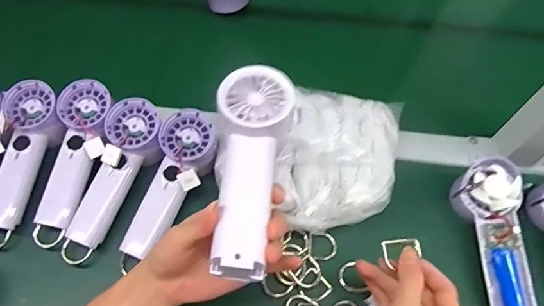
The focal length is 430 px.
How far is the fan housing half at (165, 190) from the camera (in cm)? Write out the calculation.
Opposite edges: (194, 108), (141, 259)
Real size ≈ 18.0 cm
Apparent size = √((194 - 141)² + (259 - 108)²) = 160 px
Depth = focal length × real size / apparent size = 430 × 18.0 / 160 = 48.4 cm
